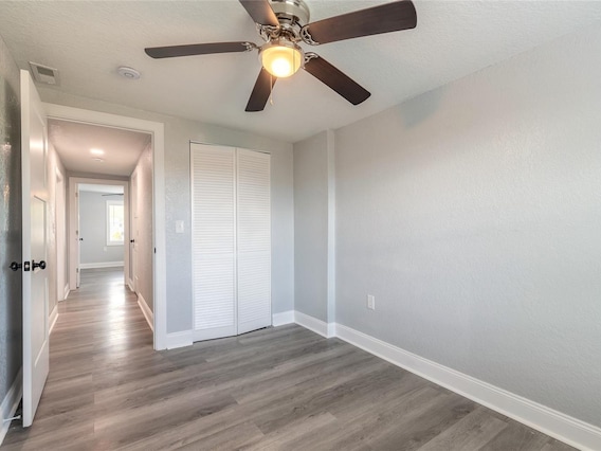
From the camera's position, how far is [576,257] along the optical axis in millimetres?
1640

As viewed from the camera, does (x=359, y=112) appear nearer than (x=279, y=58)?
No

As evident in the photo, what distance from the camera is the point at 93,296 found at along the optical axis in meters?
5.03

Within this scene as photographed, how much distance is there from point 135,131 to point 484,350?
3325mm

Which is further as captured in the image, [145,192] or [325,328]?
[145,192]

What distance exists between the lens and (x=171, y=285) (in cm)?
297

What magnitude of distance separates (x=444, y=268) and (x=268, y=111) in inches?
78.2

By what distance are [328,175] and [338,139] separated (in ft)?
1.30

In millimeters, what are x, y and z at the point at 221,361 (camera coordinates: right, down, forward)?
(-683, 1179, 2656)

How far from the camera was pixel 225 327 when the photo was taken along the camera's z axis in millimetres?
3259

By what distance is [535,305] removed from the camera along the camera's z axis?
5.88ft

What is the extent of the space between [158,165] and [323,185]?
1644 mm

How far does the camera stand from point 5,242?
1834 mm

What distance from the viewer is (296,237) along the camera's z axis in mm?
3729

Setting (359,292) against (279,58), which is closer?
(279,58)

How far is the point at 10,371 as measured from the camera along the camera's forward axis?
1.90 meters

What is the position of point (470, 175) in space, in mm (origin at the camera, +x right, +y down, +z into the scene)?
(1178, -348, 2105)

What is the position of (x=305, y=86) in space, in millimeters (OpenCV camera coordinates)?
(36, -1040, 2283)

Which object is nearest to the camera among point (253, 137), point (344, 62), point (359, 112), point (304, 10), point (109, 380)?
point (304, 10)

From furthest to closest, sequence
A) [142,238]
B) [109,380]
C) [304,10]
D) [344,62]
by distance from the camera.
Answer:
[142,238] > [109,380] > [344,62] > [304,10]

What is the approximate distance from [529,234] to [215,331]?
2857mm

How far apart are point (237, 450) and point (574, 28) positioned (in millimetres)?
2850

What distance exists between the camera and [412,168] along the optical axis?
2.48 meters
